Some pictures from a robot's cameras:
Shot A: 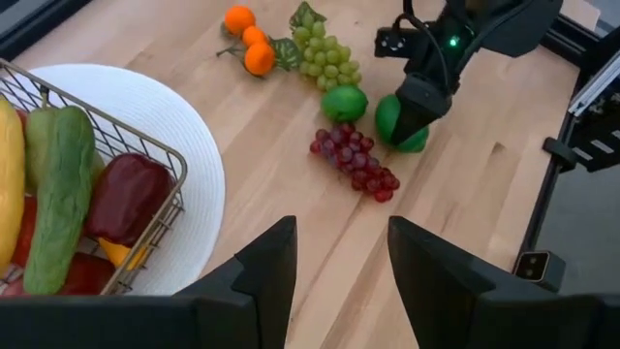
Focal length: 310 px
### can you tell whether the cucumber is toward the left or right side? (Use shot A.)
Left

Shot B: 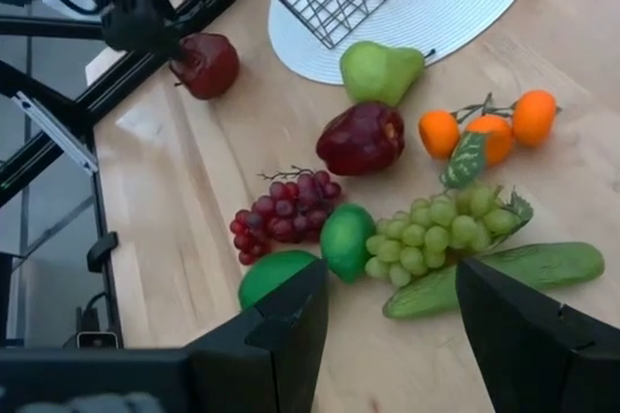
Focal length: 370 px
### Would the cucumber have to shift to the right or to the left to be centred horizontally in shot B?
Left

